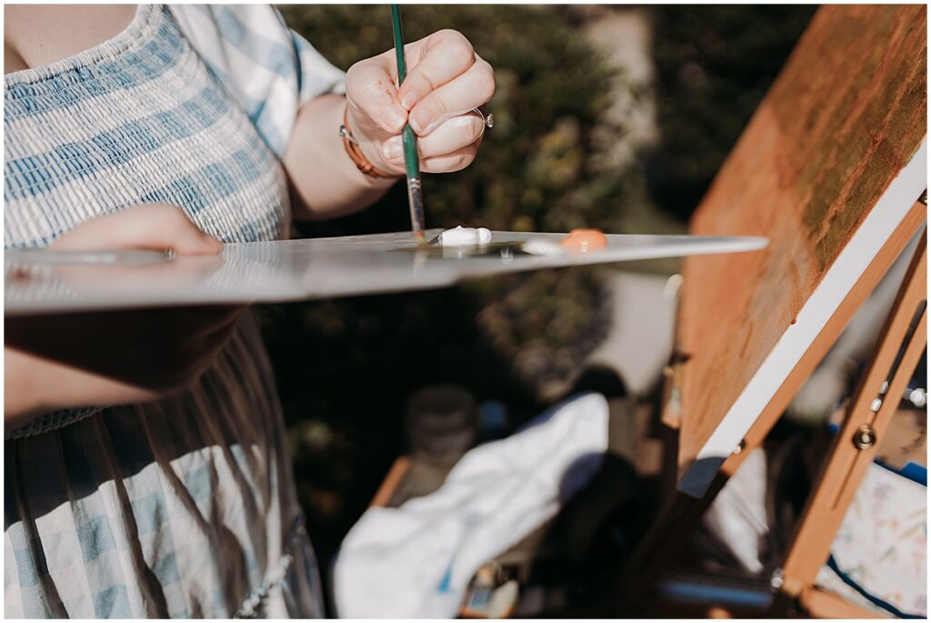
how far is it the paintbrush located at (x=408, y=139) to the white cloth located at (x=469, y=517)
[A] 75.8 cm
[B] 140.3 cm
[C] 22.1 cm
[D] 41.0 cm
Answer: D
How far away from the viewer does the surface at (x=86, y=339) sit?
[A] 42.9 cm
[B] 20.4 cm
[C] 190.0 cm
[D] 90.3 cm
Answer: A
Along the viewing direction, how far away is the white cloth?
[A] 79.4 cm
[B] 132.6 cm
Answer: A
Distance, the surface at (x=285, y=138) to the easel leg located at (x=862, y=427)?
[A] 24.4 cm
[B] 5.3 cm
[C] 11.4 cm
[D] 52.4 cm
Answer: D
